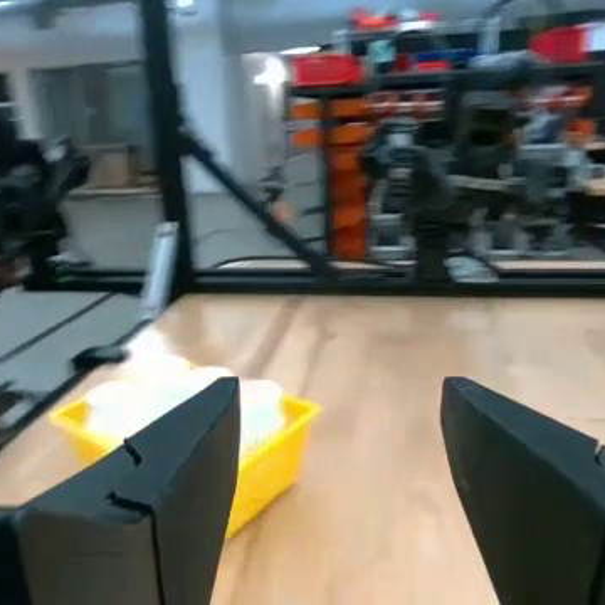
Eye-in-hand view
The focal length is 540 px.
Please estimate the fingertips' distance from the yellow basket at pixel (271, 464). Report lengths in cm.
I estimate 24.2 centimeters.
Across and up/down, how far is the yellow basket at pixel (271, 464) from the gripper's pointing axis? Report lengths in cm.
Go 2.1 centimeters to the left and 15.4 centimeters down.
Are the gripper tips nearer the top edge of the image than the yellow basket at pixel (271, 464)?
Yes.
